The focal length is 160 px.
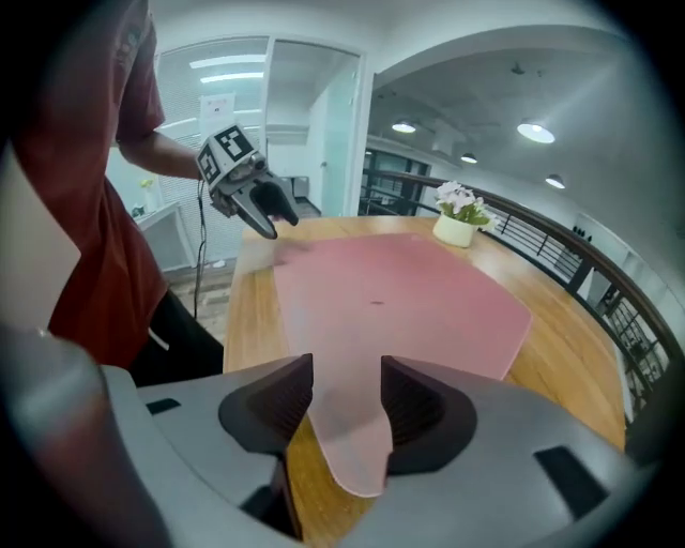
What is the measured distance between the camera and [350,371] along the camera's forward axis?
14.6 cm

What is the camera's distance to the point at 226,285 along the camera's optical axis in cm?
132.2

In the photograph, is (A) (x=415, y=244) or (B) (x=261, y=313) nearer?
(B) (x=261, y=313)

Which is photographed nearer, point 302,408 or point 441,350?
point 302,408

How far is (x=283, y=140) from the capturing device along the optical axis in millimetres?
3074

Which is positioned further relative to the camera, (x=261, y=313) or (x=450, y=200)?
(x=450, y=200)

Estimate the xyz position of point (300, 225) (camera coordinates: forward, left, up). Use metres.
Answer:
(0.447, 0.138, 0.150)

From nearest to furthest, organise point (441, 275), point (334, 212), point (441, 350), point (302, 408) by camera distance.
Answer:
point (302, 408) < point (441, 350) < point (441, 275) < point (334, 212)

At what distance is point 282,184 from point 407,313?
30.5cm

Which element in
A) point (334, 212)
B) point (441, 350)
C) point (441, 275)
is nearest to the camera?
point (441, 350)

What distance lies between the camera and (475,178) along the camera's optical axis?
4.17 metres

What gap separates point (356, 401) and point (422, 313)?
0.488 feet

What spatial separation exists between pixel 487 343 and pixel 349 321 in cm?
20.0

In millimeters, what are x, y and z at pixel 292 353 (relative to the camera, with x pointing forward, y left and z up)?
(155, 57, -80)

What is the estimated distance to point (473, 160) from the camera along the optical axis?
3777 millimetres

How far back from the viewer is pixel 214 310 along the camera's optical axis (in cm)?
107.5

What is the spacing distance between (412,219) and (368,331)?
59.6 centimetres

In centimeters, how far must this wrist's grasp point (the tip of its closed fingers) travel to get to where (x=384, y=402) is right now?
4.5

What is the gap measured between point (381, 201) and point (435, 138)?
2.95m

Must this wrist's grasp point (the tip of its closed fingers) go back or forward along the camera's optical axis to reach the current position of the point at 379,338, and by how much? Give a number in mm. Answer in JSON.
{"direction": "forward", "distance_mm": 73}

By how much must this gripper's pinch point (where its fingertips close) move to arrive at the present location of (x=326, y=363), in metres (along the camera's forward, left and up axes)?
(0.044, 0.014, -0.034)

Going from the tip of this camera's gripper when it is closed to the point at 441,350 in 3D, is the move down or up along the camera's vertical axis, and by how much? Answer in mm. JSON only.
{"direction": "down", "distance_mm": 36}

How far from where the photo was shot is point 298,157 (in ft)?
11.30

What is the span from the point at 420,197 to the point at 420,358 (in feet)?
22.29

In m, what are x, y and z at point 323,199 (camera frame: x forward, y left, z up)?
(2.573, 0.406, 1.312)

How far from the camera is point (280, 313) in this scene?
0.20 m

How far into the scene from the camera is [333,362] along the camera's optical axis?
153 mm
